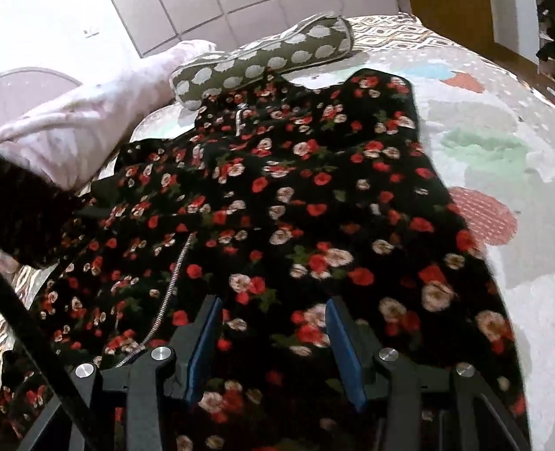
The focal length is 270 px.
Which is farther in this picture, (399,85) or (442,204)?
(399,85)

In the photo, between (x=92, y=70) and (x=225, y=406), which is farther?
(x=92, y=70)

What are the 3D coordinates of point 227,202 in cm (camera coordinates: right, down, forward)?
(-4.4, -2.0, 23.3)

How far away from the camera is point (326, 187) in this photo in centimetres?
19.9

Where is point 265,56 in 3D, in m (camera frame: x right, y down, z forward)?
(-0.023, -0.356, 0.484)

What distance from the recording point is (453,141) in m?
0.227

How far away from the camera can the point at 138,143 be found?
0.416 meters

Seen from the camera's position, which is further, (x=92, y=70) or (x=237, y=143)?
(x=92, y=70)

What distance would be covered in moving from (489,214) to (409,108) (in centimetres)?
12.4

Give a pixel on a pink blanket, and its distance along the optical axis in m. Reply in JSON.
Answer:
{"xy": [72, 123], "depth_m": 0.463}

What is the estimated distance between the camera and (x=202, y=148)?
0.952 ft

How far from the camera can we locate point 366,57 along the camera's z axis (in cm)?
48.5

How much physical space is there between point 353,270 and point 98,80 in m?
0.774

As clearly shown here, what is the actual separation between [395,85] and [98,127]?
25.44 inches

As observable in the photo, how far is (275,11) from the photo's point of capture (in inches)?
61.14

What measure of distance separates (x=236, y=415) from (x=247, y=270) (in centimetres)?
10.3

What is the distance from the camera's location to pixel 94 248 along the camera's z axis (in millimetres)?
269

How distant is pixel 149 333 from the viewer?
0.176m
